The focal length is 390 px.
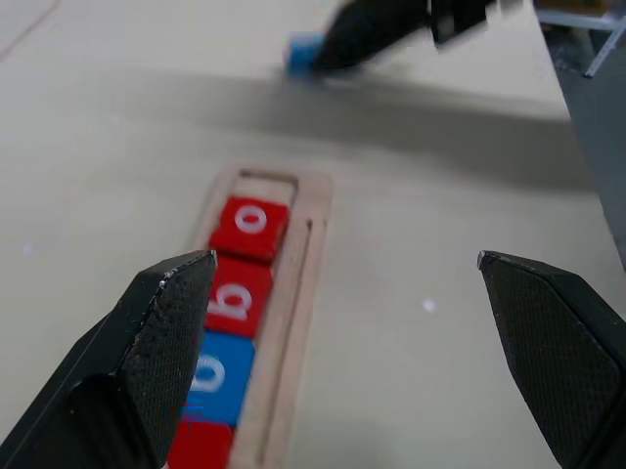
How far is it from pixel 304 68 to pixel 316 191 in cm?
10.6

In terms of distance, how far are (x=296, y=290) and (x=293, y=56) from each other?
0.544ft

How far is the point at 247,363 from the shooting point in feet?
0.48

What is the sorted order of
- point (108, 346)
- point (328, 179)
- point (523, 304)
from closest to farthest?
point (108, 346) < point (523, 304) < point (328, 179)

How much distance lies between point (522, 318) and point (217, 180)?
160 mm

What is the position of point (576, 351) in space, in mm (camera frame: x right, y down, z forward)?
(45, 20, 65)

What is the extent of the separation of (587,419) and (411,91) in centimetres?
22.7

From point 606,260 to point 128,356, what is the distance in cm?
21.6

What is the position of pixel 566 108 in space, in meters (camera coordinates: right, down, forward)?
(0.169, -0.085, 0.254)

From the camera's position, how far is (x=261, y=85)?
0.807 feet

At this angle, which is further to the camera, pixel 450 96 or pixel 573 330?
pixel 450 96

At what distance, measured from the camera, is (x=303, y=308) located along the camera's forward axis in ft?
0.54

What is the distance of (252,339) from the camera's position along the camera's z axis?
15.2cm

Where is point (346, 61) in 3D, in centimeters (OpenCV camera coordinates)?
(2.1, -11.1, 24.4)

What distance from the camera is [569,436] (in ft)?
0.22

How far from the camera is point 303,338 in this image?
0.517ft

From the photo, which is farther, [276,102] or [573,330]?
[276,102]

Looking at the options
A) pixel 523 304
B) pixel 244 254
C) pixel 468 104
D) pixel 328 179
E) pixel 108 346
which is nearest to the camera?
pixel 108 346

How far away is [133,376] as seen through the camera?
0.198ft

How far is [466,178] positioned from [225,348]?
154 millimetres

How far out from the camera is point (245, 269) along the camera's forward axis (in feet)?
0.55

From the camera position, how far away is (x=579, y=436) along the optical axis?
0.06 meters

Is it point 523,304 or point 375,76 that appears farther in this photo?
point 375,76
